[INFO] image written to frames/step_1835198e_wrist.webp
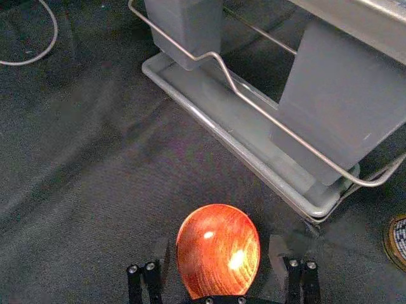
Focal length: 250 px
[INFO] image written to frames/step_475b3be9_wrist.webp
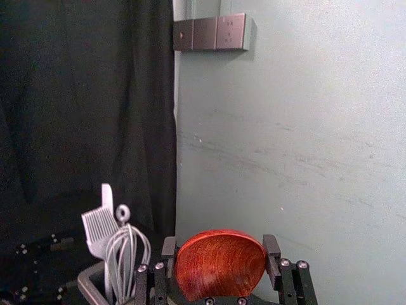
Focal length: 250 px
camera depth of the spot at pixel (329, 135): 0.618 meters
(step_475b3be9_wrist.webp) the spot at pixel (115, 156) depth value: 0.873 meters
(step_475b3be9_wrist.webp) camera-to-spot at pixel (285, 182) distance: 0.714 meters
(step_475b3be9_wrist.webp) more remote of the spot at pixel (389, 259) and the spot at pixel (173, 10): the spot at pixel (173, 10)
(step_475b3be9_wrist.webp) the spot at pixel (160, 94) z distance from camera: 0.871 meters
